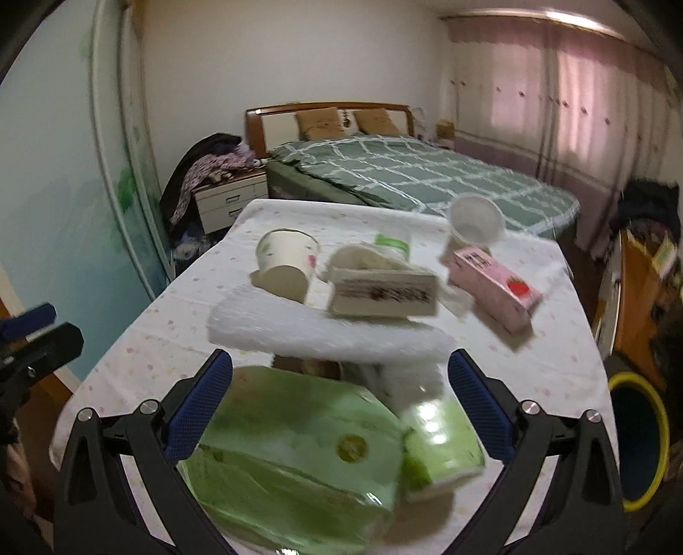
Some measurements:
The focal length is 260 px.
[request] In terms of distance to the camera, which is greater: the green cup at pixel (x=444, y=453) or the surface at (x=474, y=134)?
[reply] The surface at (x=474, y=134), it's more distant.
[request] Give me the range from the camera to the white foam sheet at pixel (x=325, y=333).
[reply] Estimated at 15.1cm.
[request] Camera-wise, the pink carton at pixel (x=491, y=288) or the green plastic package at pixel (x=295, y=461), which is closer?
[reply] The green plastic package is closest.
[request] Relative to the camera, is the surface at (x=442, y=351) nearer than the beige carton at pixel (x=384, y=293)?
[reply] yes
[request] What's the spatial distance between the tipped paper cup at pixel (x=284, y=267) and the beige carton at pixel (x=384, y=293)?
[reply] ~13.6cm
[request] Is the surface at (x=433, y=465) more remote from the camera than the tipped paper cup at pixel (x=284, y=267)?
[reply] no
